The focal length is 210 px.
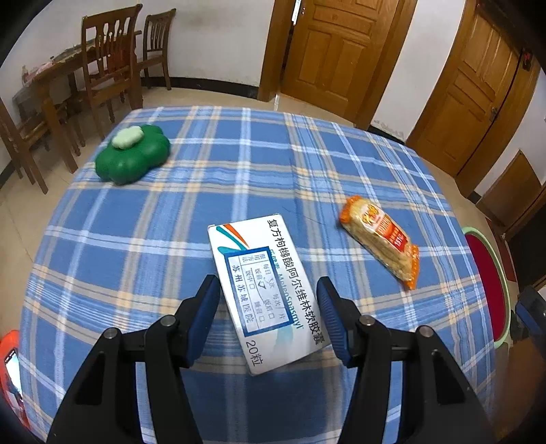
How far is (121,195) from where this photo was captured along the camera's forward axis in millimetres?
174

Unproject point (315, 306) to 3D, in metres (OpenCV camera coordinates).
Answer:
(0.026, 0.045, 0.111)

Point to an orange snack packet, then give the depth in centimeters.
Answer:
[381, 241], 16.6 centimeters

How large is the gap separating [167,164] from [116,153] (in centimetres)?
6.3

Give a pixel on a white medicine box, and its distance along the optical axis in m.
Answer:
(270, 290), 0.111 m

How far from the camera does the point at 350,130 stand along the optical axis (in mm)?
325

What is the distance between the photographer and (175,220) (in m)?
0.17

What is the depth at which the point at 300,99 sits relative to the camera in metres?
1.76

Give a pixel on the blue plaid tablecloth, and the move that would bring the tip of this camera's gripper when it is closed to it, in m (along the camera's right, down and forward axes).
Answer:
(171,222), offset (-0.086, -0.038, 0.037)

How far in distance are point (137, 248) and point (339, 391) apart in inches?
7.51

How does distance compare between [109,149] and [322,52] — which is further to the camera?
[322,52]

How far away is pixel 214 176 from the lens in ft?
0.68

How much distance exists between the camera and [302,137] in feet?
0.91

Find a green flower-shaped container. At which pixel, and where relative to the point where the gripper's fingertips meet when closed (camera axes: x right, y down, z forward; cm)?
(133, 159), offset (-14.0, -10.3, 4.4)

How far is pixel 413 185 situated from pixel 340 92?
1750 millimetres

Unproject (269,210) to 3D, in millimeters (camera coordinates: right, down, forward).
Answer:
(-1, -14, 190)

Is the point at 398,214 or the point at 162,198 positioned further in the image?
the point at 398,214

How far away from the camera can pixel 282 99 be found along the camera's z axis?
1710mm

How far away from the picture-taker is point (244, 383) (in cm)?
10.7

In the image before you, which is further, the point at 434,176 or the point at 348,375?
the point at 434,176

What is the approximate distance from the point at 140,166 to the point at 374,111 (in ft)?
5.71
